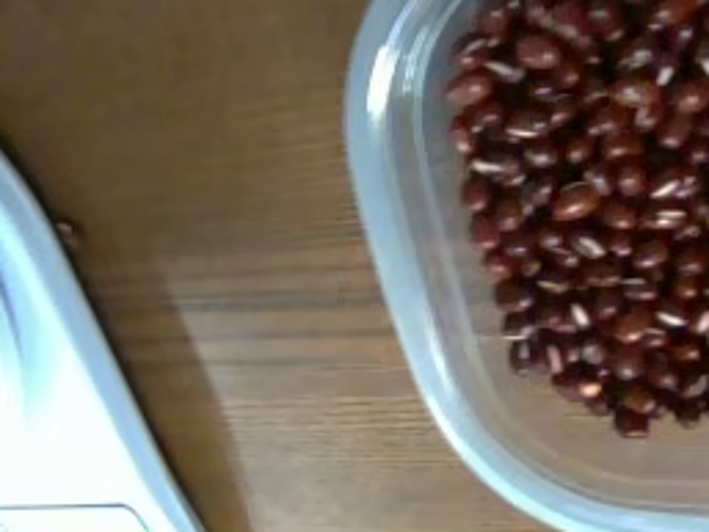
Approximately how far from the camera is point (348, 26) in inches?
8.63

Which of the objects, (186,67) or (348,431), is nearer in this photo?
(186,67)

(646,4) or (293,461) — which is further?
(293,461)

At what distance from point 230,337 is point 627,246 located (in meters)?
0.150

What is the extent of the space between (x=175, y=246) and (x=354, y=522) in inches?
4.07

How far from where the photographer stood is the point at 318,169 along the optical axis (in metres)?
0.240

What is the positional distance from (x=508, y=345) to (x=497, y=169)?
35mm

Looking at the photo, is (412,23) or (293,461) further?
(293,461)

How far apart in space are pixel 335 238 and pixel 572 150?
0.104 metres

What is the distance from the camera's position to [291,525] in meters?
0.304

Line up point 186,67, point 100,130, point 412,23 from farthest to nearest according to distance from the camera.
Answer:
point 100,130 > point 186,67 > point 412,23

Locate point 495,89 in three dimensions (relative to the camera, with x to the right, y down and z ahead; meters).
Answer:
(0.025, -0.030, 0.153)

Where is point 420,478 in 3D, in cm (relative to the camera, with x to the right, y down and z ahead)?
(2.1, 6.4, 27.1)

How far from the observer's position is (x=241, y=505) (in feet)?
1.016

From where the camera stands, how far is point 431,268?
155mm

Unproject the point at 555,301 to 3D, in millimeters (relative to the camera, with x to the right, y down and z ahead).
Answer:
(37, 7, 162)

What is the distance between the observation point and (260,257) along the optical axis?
0.261 metres

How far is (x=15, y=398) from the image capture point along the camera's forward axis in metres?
0.283

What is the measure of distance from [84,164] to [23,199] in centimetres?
1.9

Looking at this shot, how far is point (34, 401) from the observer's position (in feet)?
0.952

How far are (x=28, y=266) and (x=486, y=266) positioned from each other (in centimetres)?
15.7

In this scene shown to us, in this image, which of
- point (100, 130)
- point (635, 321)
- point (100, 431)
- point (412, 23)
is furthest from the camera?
point (100, 431)

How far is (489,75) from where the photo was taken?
152 millimetres
